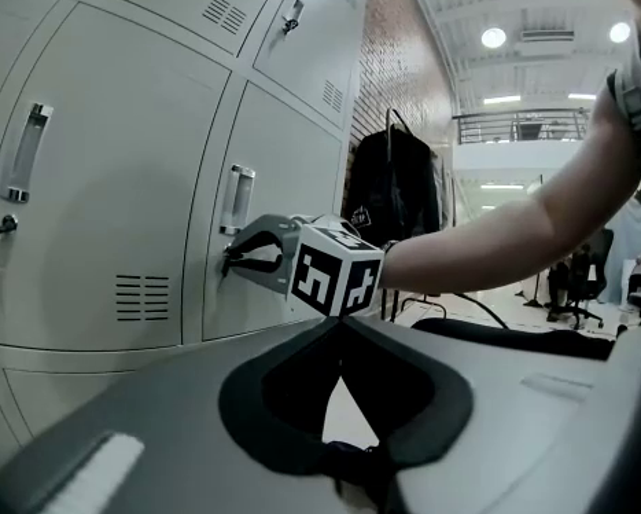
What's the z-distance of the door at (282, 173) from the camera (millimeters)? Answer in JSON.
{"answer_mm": 362}
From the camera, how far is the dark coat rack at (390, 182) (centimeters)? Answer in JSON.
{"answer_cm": 91.0}
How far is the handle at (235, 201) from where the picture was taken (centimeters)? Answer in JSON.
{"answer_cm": 30.7}
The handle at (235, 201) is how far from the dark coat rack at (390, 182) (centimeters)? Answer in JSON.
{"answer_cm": 81.1}
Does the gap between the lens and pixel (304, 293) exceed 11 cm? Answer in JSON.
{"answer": true}
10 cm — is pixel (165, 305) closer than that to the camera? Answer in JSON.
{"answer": false}
